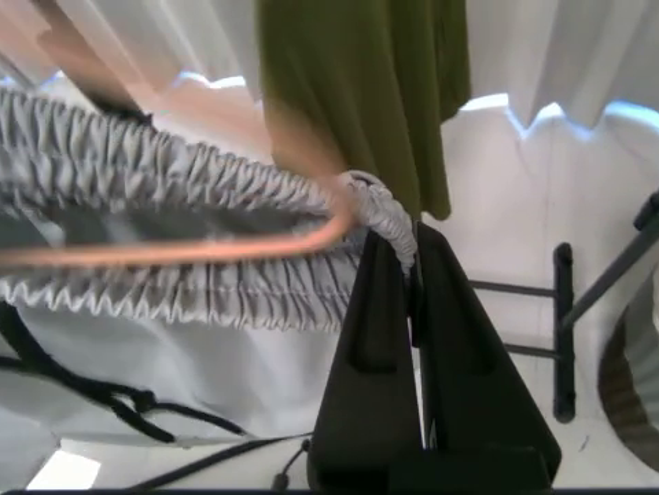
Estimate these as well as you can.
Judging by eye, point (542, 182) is 1146 mm from the camera.
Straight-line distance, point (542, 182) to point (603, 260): 258 mm.
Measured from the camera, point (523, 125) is 1223 mm away.
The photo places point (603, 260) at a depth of 1028 mm.
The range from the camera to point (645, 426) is 731 mm.
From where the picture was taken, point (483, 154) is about 1211 mm away.
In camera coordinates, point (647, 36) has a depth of 953 mm.
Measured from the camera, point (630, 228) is 1038 mm away.
